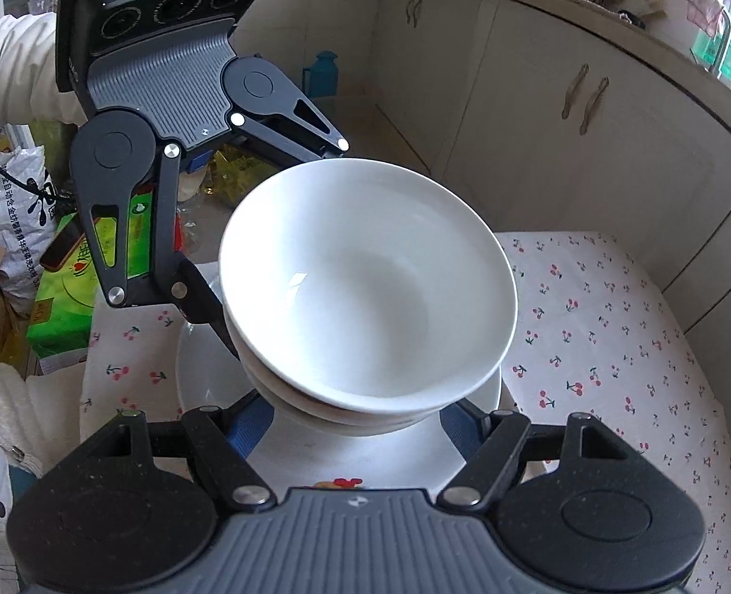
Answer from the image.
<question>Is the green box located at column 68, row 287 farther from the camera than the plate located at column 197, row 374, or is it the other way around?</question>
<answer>The green box, it's more distant.</answer>
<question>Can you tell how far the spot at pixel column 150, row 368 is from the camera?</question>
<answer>It's about 20.7 cm away.</answer>
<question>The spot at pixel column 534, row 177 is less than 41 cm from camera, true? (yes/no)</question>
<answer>No.</answer>
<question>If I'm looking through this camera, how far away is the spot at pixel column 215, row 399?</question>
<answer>Around 17.9 cm.</answer>
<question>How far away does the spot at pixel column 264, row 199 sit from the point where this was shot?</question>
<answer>Estimated at 13.0 cm.</answer>
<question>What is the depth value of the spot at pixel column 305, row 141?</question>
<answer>Somewhere near 18.6 cm.</answer>
